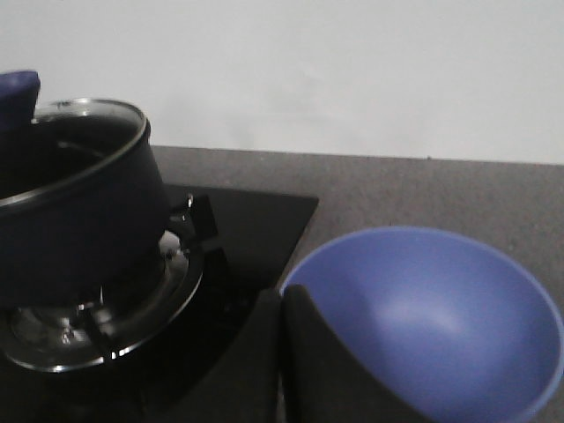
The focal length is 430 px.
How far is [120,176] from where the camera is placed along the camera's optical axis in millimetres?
287

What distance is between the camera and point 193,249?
404 millimetres

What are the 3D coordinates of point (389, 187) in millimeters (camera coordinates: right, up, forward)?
(114, 16, 469)

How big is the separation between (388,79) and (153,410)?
1.278ft

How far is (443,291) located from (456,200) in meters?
0.167

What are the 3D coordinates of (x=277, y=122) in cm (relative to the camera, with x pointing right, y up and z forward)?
(-1.1, 10.2, 55.4)

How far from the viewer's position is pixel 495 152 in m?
0.494

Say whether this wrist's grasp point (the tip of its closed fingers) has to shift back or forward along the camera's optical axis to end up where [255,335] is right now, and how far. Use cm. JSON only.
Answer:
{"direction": "back", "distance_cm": 3.0}

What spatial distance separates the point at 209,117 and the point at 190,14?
13.0 centimetres

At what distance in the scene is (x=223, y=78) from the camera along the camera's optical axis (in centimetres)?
53.7

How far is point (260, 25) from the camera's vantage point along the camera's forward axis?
0.485 meters

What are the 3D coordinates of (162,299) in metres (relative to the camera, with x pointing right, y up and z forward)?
(-0.102, -0.080, 0.360)

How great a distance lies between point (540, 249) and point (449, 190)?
4.27 inches

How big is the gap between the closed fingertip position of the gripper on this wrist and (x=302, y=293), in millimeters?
13

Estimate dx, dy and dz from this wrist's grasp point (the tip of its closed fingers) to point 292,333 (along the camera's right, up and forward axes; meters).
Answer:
(0.001, 0.005, -0.028)

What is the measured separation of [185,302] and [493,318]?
0.749ft

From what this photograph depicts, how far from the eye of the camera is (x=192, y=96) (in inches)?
22.28

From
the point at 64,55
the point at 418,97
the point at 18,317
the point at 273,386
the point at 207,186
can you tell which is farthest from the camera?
the point at 64,55

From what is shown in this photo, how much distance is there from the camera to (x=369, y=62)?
47.4 centimetres

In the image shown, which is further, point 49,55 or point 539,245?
point 49,55

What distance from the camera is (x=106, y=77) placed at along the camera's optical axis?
58.6 centimetres

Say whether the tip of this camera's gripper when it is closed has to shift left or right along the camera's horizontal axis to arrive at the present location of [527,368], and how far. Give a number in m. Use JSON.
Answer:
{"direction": "right", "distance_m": 0.124}

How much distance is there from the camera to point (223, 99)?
0.555m

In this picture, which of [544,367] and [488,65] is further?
[488,65]

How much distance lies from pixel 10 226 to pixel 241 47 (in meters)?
0.338

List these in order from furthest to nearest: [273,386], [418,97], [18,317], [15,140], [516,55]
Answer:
1. [418,97]
2. [516,55]
3. [18,317]
4. [15,140]
5. [273,386]
